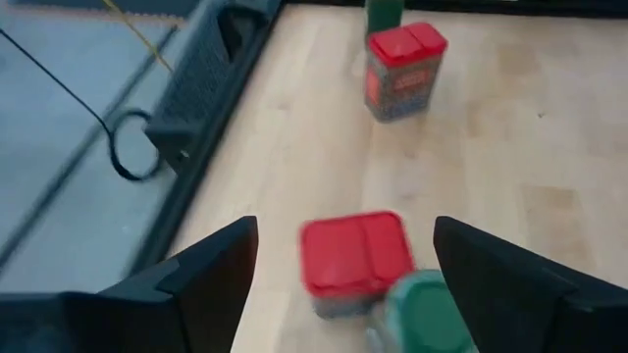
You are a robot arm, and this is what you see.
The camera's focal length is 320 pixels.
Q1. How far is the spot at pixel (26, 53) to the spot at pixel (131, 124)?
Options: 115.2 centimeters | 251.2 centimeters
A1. 115.2 centimeters

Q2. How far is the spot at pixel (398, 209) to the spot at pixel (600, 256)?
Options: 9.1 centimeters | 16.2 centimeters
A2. 16.2 centimeters

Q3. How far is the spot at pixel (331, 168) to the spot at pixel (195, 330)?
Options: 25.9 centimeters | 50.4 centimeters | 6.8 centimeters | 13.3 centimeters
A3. 25.9 centimeters

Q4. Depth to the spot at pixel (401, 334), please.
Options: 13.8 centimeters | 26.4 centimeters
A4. 13.8 centimeters

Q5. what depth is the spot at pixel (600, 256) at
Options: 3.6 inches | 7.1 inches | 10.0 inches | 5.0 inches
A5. 10.0 inches

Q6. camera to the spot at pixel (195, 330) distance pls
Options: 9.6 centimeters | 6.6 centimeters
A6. 6.6 centimeters

